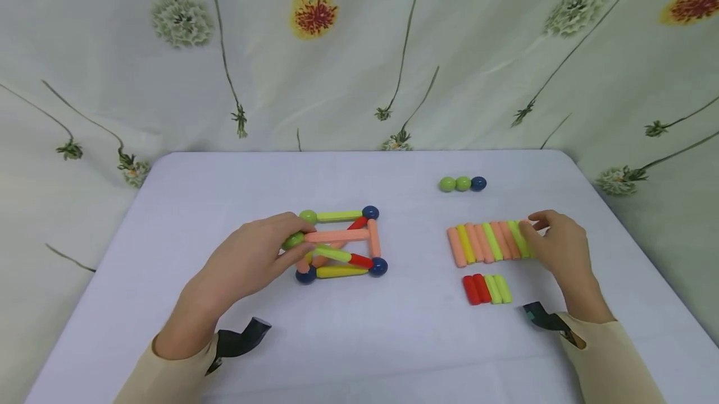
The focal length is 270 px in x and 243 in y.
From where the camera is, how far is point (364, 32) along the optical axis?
1.362 feet

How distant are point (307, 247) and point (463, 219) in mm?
350

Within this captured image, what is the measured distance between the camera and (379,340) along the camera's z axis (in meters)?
0.41

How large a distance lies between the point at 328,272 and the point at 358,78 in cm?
37.7

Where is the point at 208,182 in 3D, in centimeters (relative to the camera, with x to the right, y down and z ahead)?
(-34.6, -4.5, 57.1)

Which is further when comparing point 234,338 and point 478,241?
point 478,241

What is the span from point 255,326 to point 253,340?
0.053ft

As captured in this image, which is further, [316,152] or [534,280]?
[316,152]

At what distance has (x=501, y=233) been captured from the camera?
1.740 feet

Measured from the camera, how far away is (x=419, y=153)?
2.253 ft

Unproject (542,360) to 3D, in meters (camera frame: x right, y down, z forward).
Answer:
(0.245, 0.255, 0.394)

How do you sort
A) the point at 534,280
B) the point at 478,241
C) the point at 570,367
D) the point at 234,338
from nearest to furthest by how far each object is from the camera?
the point at 234,338, the point at 570,367, the point at 534,280, the point at 478,241

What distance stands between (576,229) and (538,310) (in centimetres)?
15.2

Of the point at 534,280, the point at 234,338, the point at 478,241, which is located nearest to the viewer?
the point at 234,338

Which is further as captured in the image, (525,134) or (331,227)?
(525,134)

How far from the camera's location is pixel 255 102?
0.53 meters

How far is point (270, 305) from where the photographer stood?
0.43 meters

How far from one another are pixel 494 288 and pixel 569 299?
10.5cm

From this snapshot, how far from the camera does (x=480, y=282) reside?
46.7 cm

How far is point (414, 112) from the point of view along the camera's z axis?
0.57m

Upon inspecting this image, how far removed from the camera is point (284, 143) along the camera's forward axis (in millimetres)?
621

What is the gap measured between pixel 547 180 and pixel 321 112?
54.6 centimetres

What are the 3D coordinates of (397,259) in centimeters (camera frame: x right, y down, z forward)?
(4.4, 11.7, 50.4)
